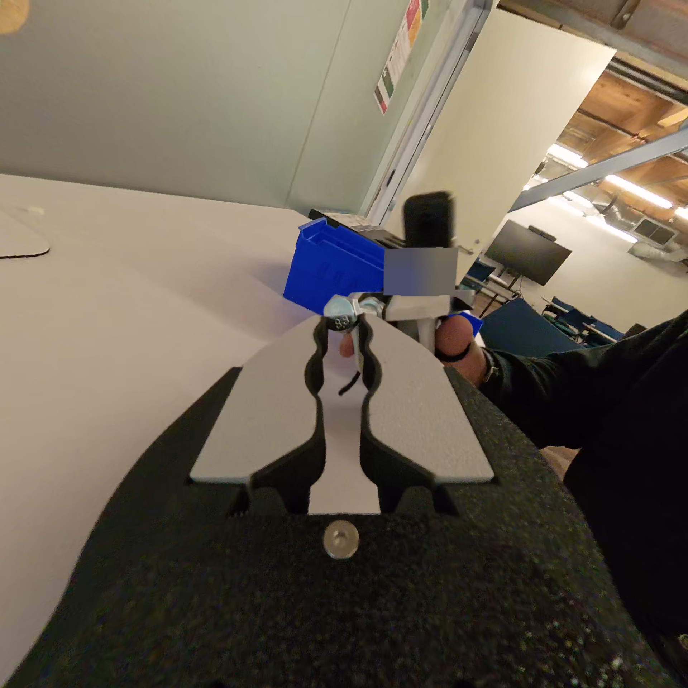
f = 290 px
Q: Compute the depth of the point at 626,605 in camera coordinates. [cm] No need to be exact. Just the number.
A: 22
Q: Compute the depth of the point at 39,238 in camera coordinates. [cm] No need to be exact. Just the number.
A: 28
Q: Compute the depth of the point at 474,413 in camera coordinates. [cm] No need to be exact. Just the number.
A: 8
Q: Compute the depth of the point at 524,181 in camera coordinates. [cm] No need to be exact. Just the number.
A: 240
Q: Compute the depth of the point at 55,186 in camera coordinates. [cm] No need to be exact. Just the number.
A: 39
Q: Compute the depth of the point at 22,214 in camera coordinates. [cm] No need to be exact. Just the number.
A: 30
